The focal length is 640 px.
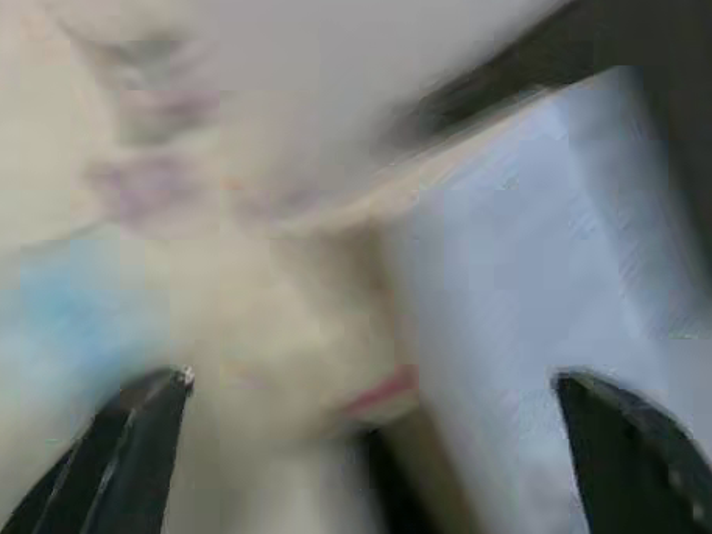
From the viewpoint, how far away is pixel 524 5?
2.817ft

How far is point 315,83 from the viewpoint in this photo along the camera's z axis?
0.856 m

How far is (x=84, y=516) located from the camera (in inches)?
2.73

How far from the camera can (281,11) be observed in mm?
853

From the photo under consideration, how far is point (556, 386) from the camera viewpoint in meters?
0.116

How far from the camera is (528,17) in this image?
0.836 metres
